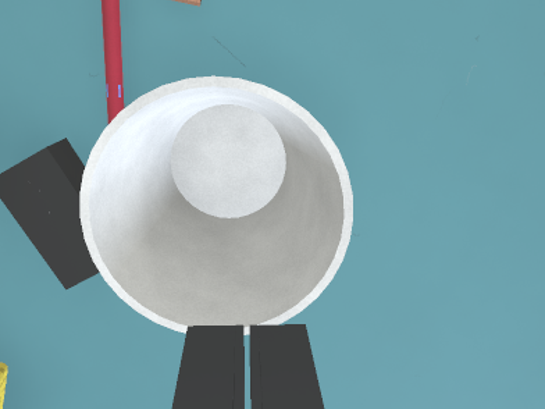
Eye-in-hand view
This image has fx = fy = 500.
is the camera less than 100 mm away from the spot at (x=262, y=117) No.
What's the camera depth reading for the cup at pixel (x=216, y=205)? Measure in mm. I'd say 248 mm.
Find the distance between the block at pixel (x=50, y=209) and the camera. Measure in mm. Maybe 224 mm.
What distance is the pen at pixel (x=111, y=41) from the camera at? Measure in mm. It's about 221 mm away.
